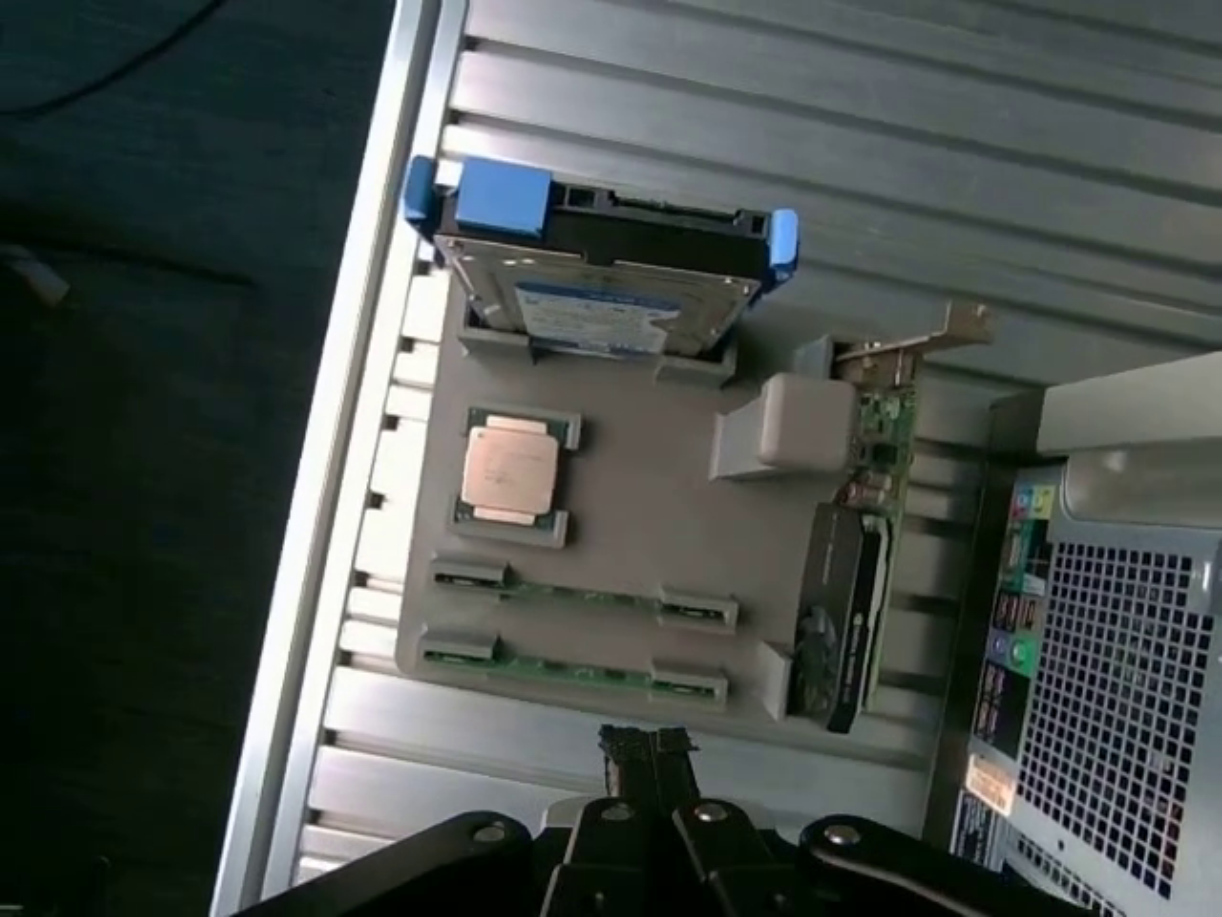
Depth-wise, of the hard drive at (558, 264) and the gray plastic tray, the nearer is the hard drive.
